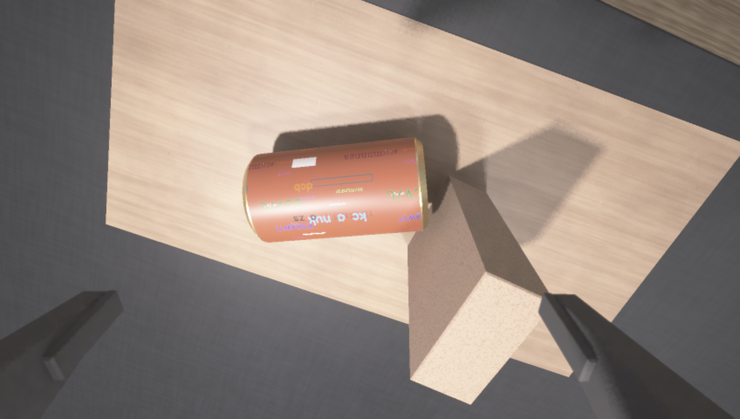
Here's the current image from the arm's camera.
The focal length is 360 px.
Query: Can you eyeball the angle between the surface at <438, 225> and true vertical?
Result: around 0 deg
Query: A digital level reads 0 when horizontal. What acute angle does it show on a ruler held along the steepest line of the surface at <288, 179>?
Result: around 38 deg
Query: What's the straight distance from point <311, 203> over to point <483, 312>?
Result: around 5in
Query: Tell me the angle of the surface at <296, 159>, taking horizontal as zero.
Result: around 67 deg
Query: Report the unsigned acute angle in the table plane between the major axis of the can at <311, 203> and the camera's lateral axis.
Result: around 7 deg
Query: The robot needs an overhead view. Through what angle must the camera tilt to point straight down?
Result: around 23 deg
